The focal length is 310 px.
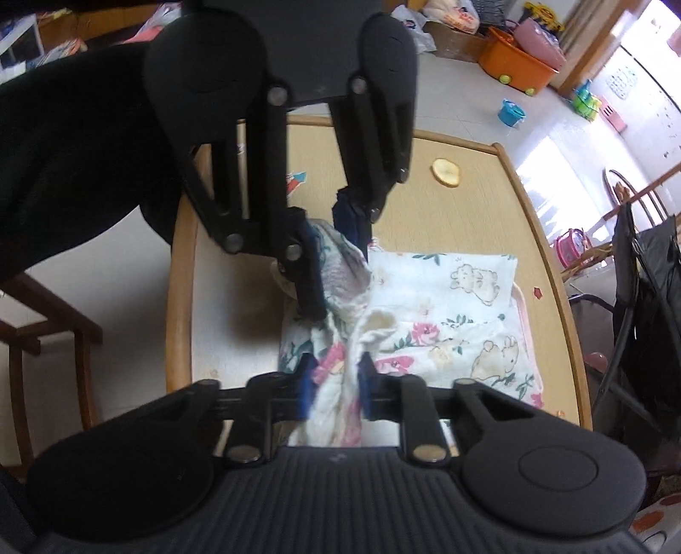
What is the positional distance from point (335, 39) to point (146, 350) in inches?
29.16

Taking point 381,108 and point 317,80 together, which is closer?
point 317,80

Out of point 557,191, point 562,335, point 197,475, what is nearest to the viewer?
point 197,475

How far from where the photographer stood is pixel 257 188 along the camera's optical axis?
0.377ft

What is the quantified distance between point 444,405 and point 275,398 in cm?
5.2

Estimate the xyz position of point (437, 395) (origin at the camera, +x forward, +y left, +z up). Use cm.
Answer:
(9.1, -3.2, -3.5)

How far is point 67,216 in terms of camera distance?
0.200 m

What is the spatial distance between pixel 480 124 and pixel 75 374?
177.8 centimetres

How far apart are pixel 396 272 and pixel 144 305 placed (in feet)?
2.219

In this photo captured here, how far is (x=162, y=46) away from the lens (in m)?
0.062

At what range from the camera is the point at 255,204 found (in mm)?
119

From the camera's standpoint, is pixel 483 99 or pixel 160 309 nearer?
pixel 160 309

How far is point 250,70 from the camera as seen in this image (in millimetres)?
85

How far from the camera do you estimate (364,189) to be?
0.506 ft

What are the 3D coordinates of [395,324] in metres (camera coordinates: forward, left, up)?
(0.219, -0.042, -0.029)

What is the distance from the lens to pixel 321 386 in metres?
0.140

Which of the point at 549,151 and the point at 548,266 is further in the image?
the point at 549,151

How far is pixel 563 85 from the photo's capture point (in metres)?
1.831

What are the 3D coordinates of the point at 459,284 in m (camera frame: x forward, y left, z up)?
(0.248, -0.102, 0.000)

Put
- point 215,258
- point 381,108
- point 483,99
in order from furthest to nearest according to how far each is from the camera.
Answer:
1. point 483,99
2. point 215,258
3. point 381,108

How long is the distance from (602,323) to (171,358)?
136.1 centimetres

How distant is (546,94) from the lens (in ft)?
5.863

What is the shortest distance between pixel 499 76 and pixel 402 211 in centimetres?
205.0
